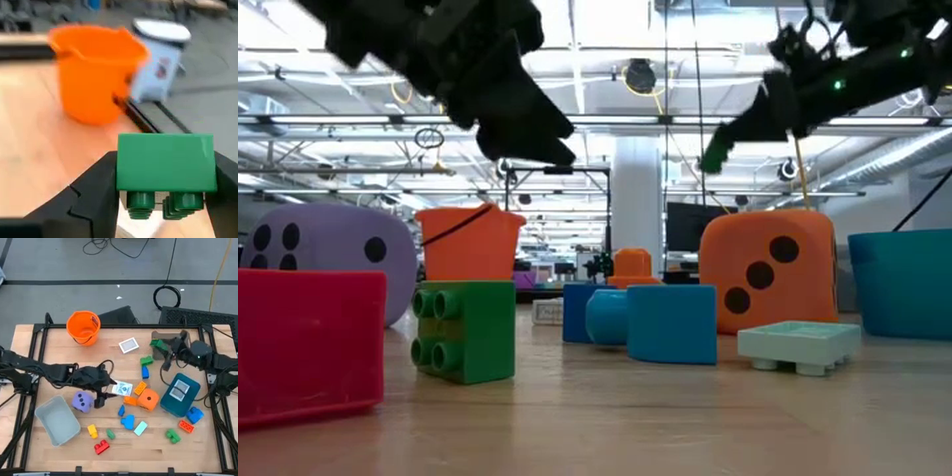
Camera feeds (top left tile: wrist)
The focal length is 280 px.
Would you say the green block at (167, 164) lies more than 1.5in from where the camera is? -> yes
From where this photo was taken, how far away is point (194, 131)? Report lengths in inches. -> 83.0in
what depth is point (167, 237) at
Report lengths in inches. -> 12.9in
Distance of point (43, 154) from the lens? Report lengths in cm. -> 41.1cm
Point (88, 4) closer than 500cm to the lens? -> yes
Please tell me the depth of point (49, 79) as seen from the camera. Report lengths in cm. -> 60.5cm
